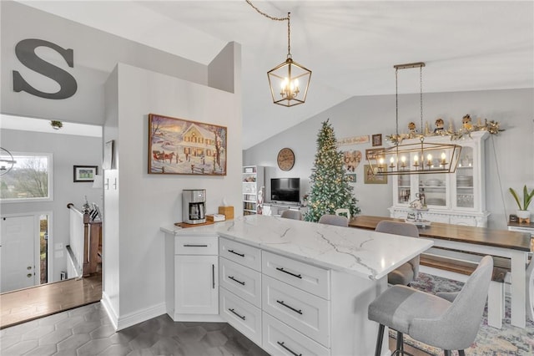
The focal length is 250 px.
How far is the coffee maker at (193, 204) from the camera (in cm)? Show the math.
Endpoints: (193, 189), (193, 224)
True size ≈ 38.1 cm
Size in the image = 224 - 189 = 35 px
Distance = focal length · true size / size in the image = 250 · 38.1 / 35 = 272.1 cm
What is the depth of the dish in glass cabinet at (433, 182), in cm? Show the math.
Endpoints: (424, 182), (442, 182)
True size ≈ 33.2 cm
Size in the image = 442 - 424 = 18 px
Distance = focal length · true size / size in the image = 250 · 33.2 / 18 = 461.1 cm
